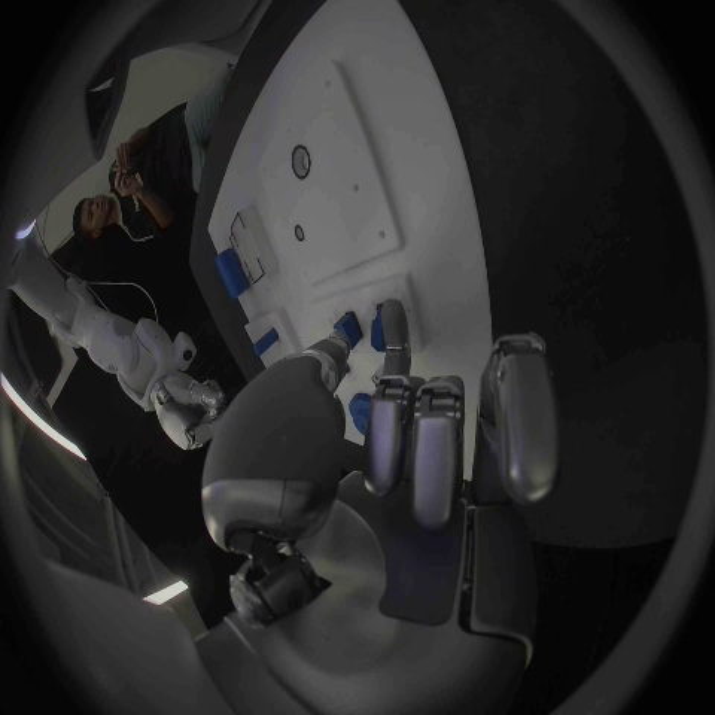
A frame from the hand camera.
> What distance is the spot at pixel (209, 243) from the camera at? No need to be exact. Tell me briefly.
That's 325 mm.
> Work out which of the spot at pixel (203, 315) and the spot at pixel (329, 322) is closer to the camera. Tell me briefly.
The spot at pixel (329, 322).
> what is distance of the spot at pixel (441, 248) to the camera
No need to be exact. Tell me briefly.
The camera is 116 mm from the spot at pixel (441, 248).
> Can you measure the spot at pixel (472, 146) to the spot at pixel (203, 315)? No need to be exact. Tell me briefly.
Just about 1323 mm.
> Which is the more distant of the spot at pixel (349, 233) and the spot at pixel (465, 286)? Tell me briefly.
The spot at pixel (349, 233) is the more distant one.
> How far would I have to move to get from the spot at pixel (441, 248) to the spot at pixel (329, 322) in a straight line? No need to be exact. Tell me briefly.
Straight line: 123 mm.
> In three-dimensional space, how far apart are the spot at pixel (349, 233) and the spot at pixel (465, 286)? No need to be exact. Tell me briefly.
roughly 87 mm
